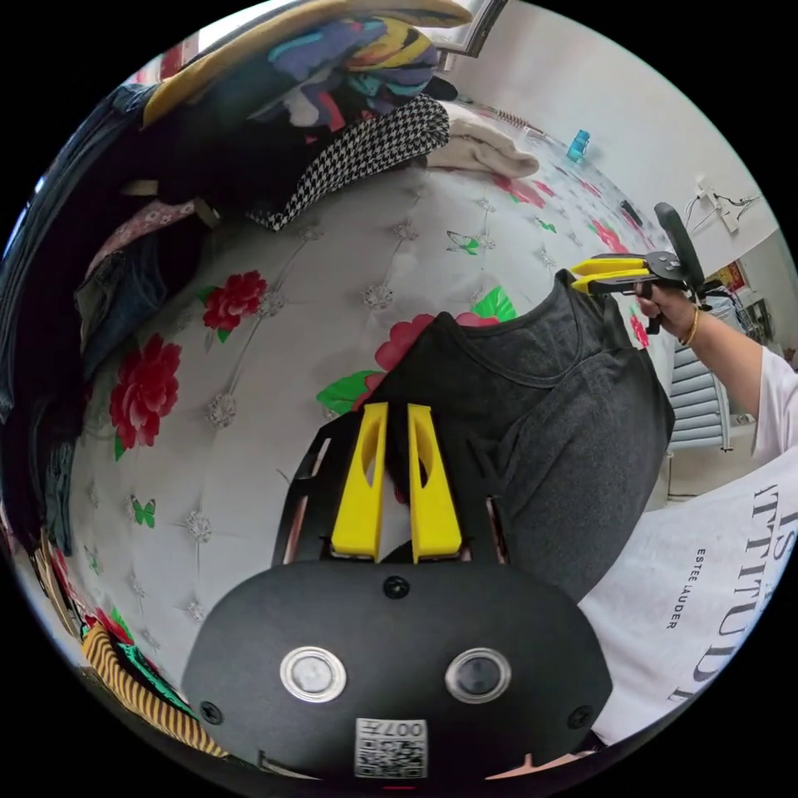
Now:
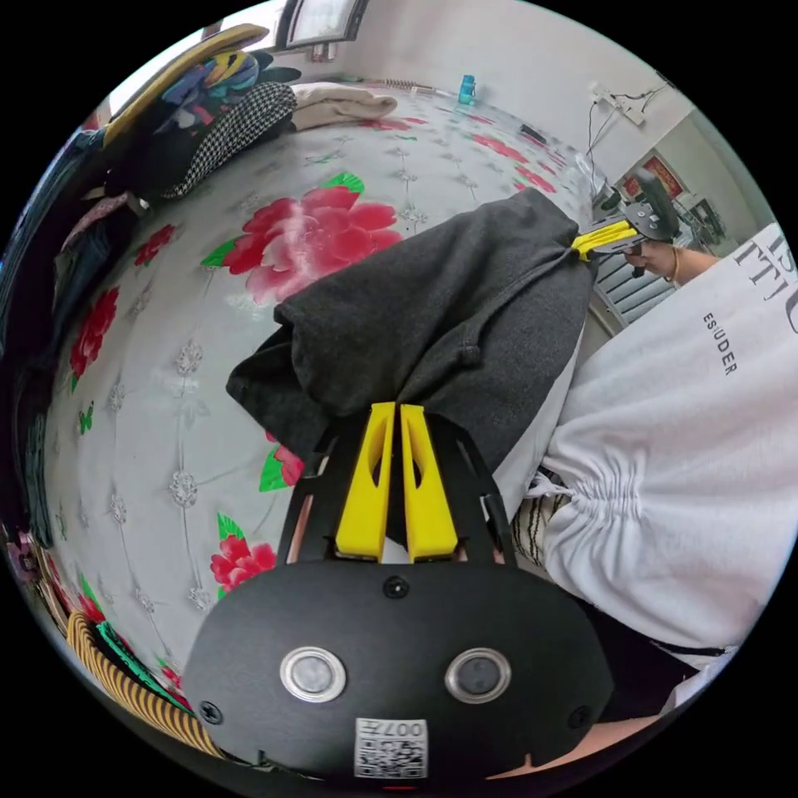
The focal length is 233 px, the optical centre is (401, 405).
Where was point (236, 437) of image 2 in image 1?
hidden
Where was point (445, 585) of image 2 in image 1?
on the gripper
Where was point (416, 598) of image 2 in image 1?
on the gripper
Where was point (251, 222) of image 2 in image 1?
[386, 347]
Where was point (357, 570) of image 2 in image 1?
on the gripper
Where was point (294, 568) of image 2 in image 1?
on the gripper
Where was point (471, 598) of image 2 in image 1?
on the gripper
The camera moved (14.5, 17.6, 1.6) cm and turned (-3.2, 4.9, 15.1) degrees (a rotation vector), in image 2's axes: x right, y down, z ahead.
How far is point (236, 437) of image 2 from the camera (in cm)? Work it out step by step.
Same point in image 1: hidden, so can't triangulate
Depth ≈ 17.3 cm
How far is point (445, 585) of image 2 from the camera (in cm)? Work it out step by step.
Same point in image 1: it moves with the camera, so can't triangulate
Depth ≈ 4.6 cm
